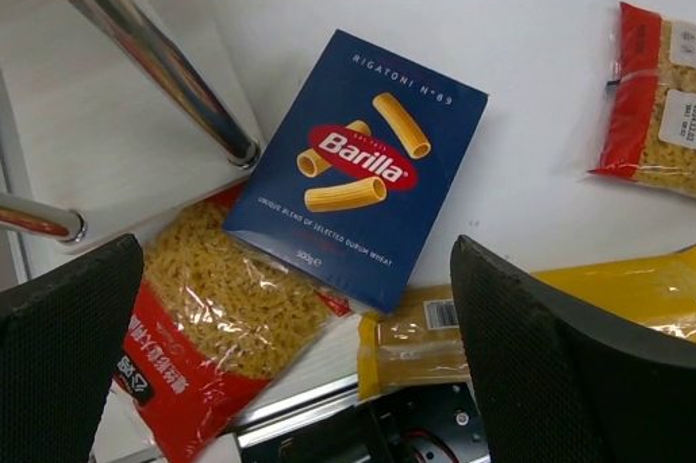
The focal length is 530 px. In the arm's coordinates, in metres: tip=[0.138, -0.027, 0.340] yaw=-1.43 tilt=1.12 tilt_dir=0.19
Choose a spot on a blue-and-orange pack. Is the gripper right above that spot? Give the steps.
Blue-and-orange pack: at (342, 197)
Spot straight below the gripper: (340, 283)
Gap right in the picture ≈ 0.002 m
Gap up in the picture ≈ 0.062 m
Picture right, in the arm's axes = (cos(yaw), sin(yaw)) = (cos(-1.43), sin(-1.43)) = (0.140, -0.990)
Picture up, in the arm's axes = (-sin(yaw), cos(yaw)) = (0.990, 0.140)
Move = gap right × picture right + gap up × picture up = 0.002 × (0.140, -0.990) + 0.062 × (0.990, 0.140) = (0.062, 0.007) m
New position = tip + move = (0.138, -0.027) + (0.062, 0.007) = (0.200, -0.020) m
Distance to move = √(0.062² + 0.007²) = 0.062 m
Lined up (within 0.02 m)? 0.062 ≥ 0.02, so no
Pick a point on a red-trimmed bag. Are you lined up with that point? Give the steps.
Red-trimmed bag: at (675, 137)
Spot straight below the gripper: (340, 283)
Gap right in the picture ≈ 0.265 m
Gap up in the picture ≈ 0.116 m
Picture right, in the arm's axes = (cos(yaw), sin(yaw)) = (cos(-1.43), sin(-1.43)) = (0.140, -0.990)
Picture up, in the arm's axes = (-sin(yaw), cos(yaw)) = (0.990, 0.140)
Move = gap right × picture right + gap up × picture up = 0.265 × (0.140, -0.990) + 0.116 × (0.990, 0.140) = (0.152, -0.246) m
New position = tip + move = (0.138, -0.027) + (0.152, -0.246) = (0.290, -0.273) m
Distance to move = √(0.152² + (-0.246)²) = 0.289 m
Lined up (within 0.02 m)? 0.289 ≥ 0.02, so no
